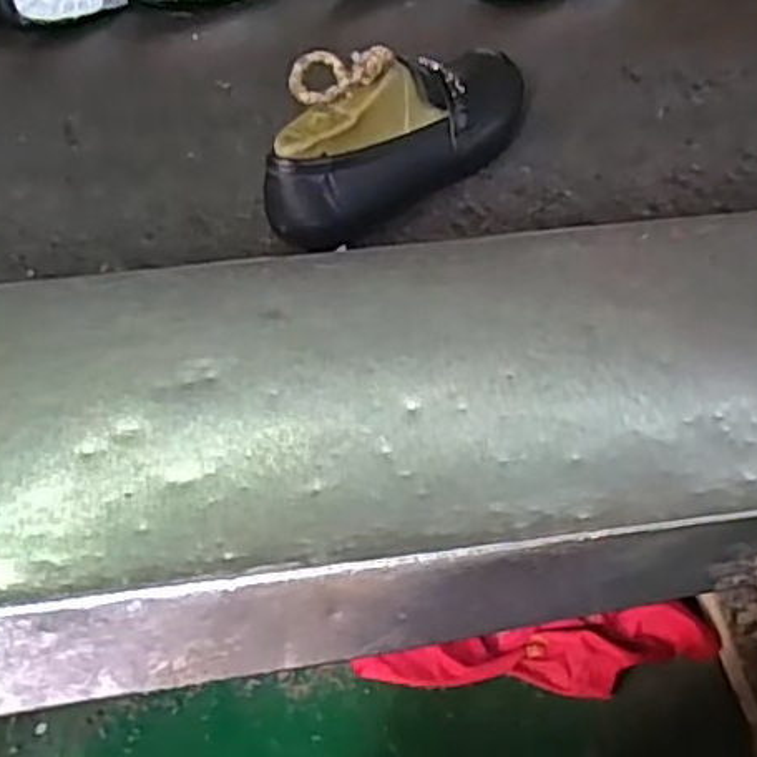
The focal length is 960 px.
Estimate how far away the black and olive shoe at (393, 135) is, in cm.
65.9
